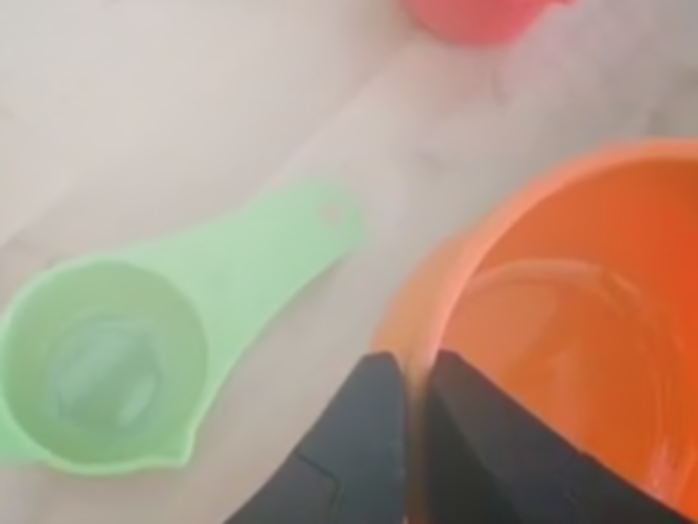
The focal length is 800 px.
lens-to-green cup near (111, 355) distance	9.9 inches
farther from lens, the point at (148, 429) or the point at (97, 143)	The point at (97, 143)
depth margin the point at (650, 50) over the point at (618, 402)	8.5 inches
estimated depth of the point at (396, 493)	2.6 inches
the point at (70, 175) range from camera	10.9 inches
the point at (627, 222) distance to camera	5.3 inches
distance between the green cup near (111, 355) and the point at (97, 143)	3.1 inches
